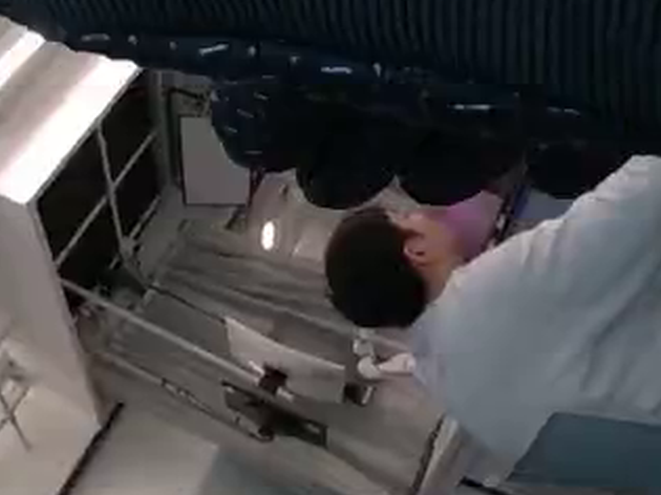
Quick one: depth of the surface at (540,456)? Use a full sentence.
The camera sees the surface at (540,456) at a depth of 106.8 centimeters.
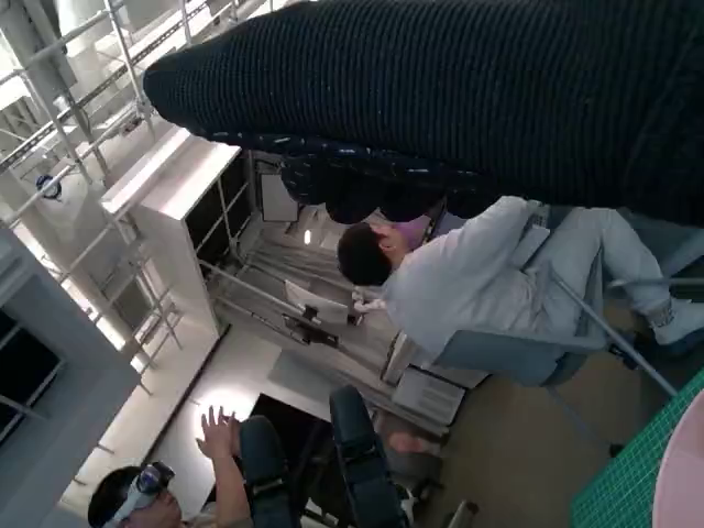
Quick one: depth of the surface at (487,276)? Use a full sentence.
The camera sees the surface at (487,276) at a depth of 129.8 centimeters.
